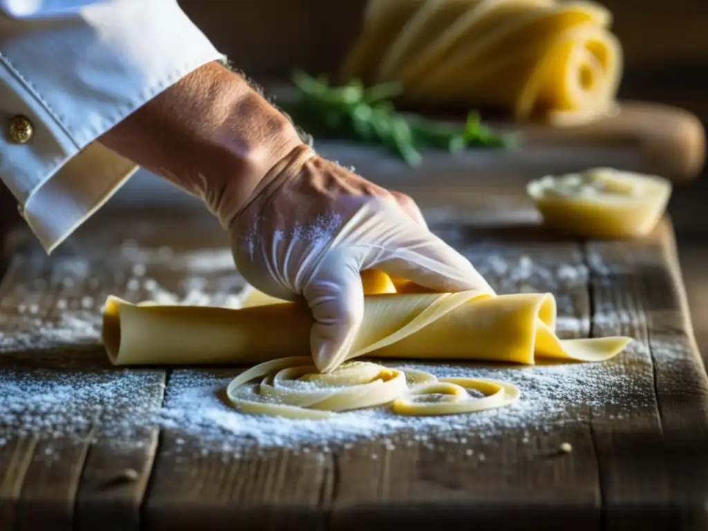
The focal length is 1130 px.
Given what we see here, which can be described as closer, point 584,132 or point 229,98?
point 229,98

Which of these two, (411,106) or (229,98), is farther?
(411,106)

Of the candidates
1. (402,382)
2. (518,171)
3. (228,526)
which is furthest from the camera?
(518,171)

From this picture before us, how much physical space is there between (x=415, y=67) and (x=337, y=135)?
462 millimetres

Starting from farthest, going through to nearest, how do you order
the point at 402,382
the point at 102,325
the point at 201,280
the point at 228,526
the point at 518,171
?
the point at 518,171, the point at 201,280, the point at 102,325, the point at 402,382, the point at 228,526

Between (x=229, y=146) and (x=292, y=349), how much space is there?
292 mm

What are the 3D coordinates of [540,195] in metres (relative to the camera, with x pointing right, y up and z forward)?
(0.38, 0.14, 2.34)

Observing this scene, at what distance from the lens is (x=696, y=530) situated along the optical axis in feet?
3.76

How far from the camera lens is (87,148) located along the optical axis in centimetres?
170

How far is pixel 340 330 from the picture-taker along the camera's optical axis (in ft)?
4.80

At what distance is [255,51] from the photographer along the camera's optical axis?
418 cm

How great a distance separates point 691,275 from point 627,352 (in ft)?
4.75

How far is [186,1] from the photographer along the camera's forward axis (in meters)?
4.18

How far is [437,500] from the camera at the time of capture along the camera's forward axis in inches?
45.4

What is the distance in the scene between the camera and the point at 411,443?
1288 mm

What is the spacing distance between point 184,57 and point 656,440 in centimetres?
77

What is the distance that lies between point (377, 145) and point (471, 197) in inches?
12.4

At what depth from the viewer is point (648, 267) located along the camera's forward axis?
2078mm

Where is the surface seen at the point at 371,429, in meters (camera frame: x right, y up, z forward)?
(0.02, -0.19, 1.33)

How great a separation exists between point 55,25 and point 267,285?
440 mm

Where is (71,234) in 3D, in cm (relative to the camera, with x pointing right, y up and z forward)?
(-61, 7, 245)

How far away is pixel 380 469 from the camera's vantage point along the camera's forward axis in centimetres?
122

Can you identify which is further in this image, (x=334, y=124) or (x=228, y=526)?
(x=334, y=124)
